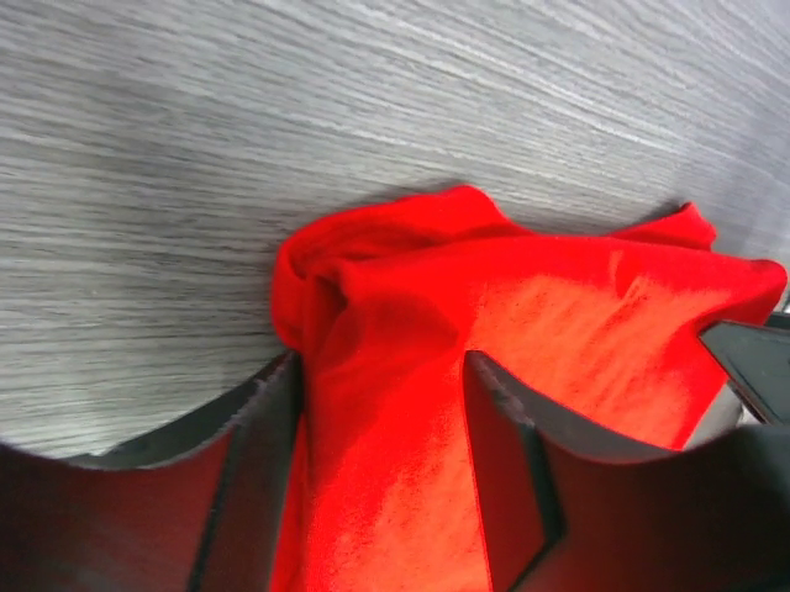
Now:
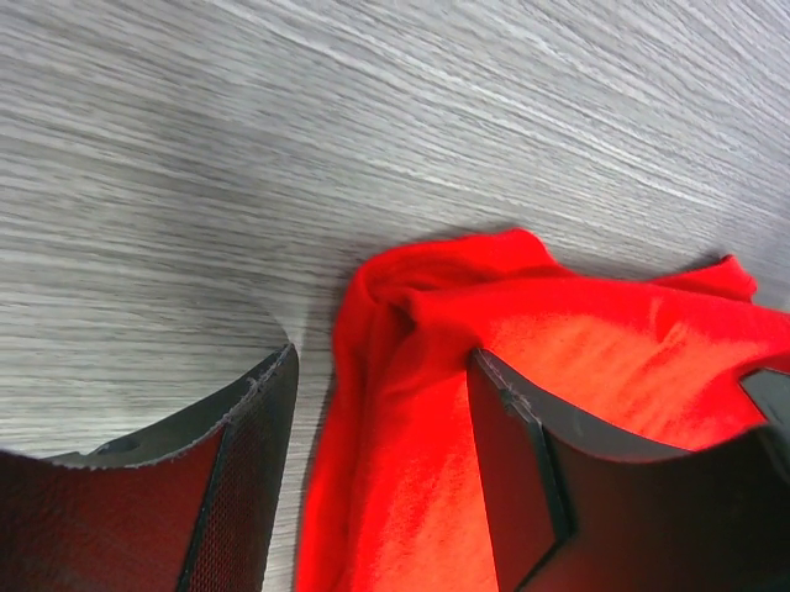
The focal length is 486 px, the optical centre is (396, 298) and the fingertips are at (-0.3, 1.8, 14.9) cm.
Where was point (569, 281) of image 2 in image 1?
[523, 240]
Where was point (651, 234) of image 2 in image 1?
[607, 184]
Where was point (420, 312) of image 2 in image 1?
[355, 285]
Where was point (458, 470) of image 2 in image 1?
[415, 450]
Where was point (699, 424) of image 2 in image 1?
[663, 378]
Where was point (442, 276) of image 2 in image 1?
[381, 244]
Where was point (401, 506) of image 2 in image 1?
[354, 495]
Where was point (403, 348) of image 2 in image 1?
[337, 325]
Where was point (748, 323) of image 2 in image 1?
[708, 272]
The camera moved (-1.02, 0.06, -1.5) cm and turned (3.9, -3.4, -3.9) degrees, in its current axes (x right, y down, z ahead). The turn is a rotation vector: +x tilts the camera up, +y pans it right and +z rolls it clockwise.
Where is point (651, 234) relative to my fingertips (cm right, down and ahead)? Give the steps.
Match in image 1: (607, 184)
Lens distortion: small
Without the rotation = (607, 184) rotated by (-3.9, 3.4, 3.9) degrees = (646, 231)
Disparity in x = 646 - 651 = -5 px, too small to triangulate
Estimated depth ~ 21.7 cm
Right of the camera = (x - centre x) * depth / focal length = (651 - 396) * 21.7 / 486 = 11.4 cm
Down from the camera = (y - centre y) * depth / focal length = (234 - 298) * 21.7 / 486 = -2.9 cm
From the fingertips = (right, down, depth) - fingertips = (11.4, -2.9, 21.7) - (-0.3, 1.8, 14.9) = (11.7, -4.7, 6.8) cm
Between the fingers? no
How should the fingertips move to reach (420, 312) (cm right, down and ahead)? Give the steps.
Match in image 1: (355, 285)
Lens distortion: small
Without the rotation = (355, 285) rotated by (-3.9, 3.4, 3.9) degrees = (384, 316)
Disparity in x = 384 - 420 = -36 px
Pixels from centre = 384 - 396 = -12 px
Depth = (focal length * move right - pixels from centre * move ahead) / disparity = (486 * (-1.02) - (-12) * (-1.5)) / (-36) = (-495.72 - 18) / (-36) = -513.72 / (-36) = 14.3 cm
Right of the camera = (x - centre x) * depth / focal length = (420 - 396) * 14.3 / 486 = 0.7 cm
Down from the camera = (y - centre y) * depth / focal length = (312 - 298) * 14.3 / 486 = 0.4 cm
From the fingertips = (right, down, depth) - fingertips = (0.7, 0.4, 14.3) - (-0.3, 1.8, 14.9) = (1.0, -1.4, -0.6) cm
Between the fingers? maybe
